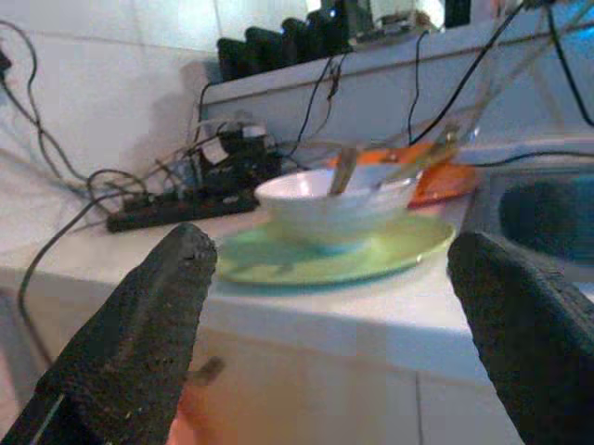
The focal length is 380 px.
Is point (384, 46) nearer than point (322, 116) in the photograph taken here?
Yes

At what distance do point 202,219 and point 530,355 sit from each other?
1.885ft

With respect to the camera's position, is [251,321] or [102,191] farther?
[102,191]

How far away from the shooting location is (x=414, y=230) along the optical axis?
36.4 centimetres

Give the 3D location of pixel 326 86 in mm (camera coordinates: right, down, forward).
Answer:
(50, -273, 746)

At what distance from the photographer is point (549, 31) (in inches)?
21.26

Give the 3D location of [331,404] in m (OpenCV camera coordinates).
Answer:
(0.024, 0.143, 0.292)

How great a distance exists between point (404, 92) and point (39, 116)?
2.054 ft

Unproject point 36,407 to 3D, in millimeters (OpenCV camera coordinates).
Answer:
(-37, 26, 52)

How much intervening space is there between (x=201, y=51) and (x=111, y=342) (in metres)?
1.005

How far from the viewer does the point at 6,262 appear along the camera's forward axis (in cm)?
51.0

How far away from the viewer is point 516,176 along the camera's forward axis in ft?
1.843

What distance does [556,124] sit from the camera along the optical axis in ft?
1.964

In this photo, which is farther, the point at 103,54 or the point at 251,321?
the point at 103,54

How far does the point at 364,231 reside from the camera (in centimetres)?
32.9

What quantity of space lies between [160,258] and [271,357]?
0.242 metres

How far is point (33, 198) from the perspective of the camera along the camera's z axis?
1.998ft

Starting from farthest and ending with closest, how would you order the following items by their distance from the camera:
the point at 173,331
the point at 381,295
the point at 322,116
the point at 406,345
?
the point at 322,116 > the point at 381,295 > the point at 406,345 > the point at 173,331

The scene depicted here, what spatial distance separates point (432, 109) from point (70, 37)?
656 mm

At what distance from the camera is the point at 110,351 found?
0.058m

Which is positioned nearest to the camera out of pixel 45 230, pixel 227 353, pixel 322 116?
pixel 227 353

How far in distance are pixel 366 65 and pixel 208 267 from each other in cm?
67.9

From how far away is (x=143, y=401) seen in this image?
0.063 metres
